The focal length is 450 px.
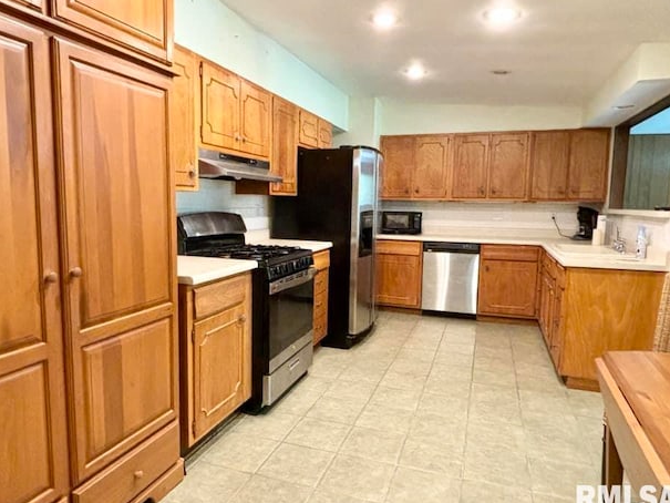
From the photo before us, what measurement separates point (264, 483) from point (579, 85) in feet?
13.4

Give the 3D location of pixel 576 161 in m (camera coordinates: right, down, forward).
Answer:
(2.58, -0.96, 4.82)

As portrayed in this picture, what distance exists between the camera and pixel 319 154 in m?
3.82

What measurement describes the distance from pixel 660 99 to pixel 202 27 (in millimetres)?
3351

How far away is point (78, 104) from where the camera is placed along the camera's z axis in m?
1.43

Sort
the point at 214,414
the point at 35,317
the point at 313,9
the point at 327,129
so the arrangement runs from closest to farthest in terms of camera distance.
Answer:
the point at 35,317 < the point at 214,414 < the point at 313,9 < the point at 327,129

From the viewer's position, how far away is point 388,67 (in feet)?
12.4

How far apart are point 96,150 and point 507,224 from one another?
4.72 meters

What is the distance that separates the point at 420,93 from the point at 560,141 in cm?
163

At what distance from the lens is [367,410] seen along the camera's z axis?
274 centimetres

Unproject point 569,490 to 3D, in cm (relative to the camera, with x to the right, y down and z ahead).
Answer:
(105, 106, 199)

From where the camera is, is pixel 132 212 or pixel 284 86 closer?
pixel 132 212

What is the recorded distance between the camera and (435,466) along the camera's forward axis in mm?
2156

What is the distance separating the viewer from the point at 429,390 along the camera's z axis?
305cm

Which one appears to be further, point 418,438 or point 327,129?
point 327,129

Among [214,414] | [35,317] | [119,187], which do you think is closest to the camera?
[35,317]

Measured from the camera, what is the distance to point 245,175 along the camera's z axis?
282 cm

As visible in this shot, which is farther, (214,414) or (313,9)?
(313,9)

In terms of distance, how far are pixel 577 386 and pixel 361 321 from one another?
1.73m

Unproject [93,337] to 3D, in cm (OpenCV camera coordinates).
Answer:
(-82, 29, 153)

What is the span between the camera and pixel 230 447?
231 centimetres

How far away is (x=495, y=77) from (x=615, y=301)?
83.0 inches

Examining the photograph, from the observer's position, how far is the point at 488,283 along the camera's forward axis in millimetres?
4818
